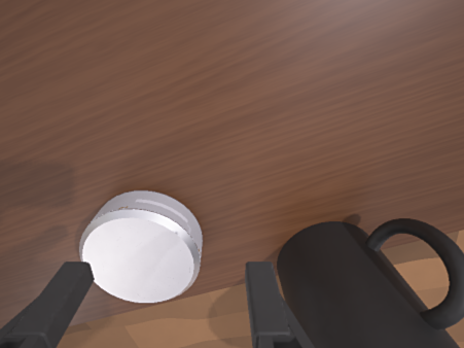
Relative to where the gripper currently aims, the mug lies 9.8 centimeters right and 5.0 centimeters down.
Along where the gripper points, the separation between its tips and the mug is 1.6 centimeters.
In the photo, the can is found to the left of the gripper.
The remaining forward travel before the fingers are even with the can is 7.4 centimeters.
